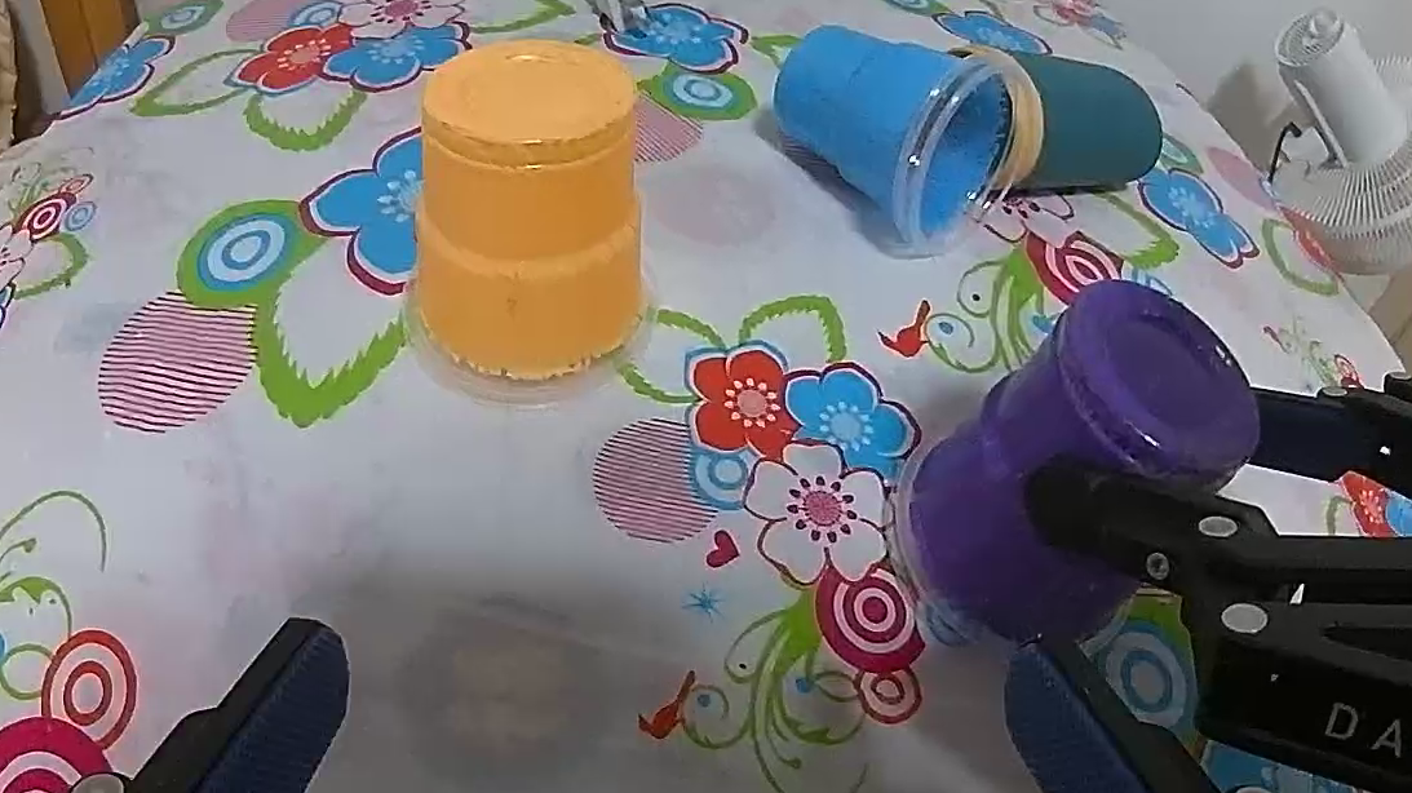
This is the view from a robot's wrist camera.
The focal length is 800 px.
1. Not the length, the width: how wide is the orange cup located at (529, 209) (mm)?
About 56 mm.
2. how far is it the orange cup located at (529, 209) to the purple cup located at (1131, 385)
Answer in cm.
About 13.7 cm.
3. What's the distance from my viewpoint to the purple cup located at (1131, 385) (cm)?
About 14.0 cm.
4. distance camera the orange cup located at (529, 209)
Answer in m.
About 0.178 m.
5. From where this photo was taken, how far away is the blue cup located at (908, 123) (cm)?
About 24.1 cm.
